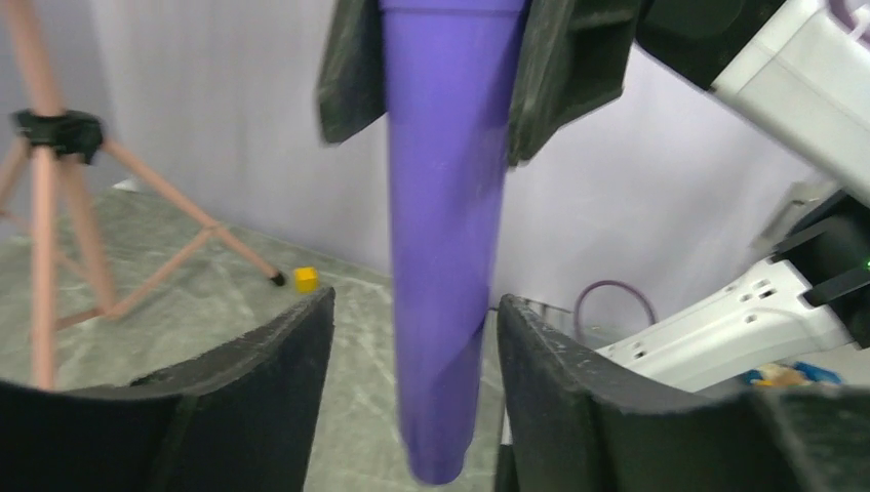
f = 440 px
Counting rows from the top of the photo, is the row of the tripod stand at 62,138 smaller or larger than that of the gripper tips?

The row number is smaller for the tripod stand at 62,138.

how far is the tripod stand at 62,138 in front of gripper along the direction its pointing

About 0.214 metres along the axis.

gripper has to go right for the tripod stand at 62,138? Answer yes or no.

no

